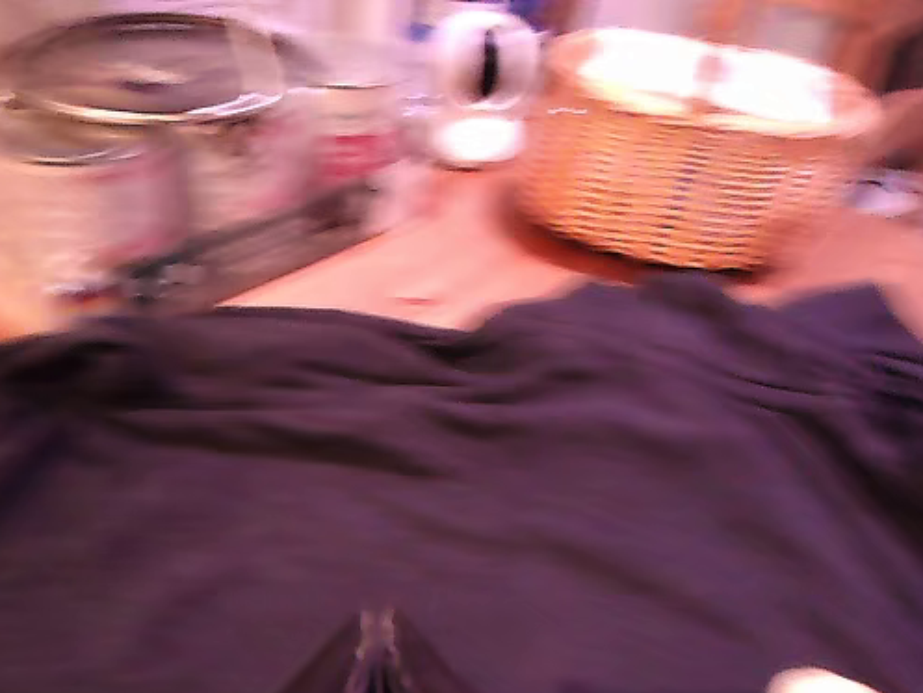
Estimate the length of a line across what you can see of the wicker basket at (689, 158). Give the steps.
Physical span ≈ 22.1 cm
Opposite edges: (525, 127), (846, 180)
Span in the image = √((846 - 525)² + (180 - 127)²) = 325 px
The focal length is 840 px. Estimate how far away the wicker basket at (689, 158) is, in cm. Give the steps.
Depth = focal length × physical span / span in the image = 840 × 22.1 / 325 = 57.1 cm
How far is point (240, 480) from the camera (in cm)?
42.7
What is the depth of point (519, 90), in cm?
71.8
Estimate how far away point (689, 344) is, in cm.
46.4
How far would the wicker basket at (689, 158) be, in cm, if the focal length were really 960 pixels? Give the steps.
Depth = focal length × physical span / span in the image = 960 × 22.1 / 325 = 65.3 cm
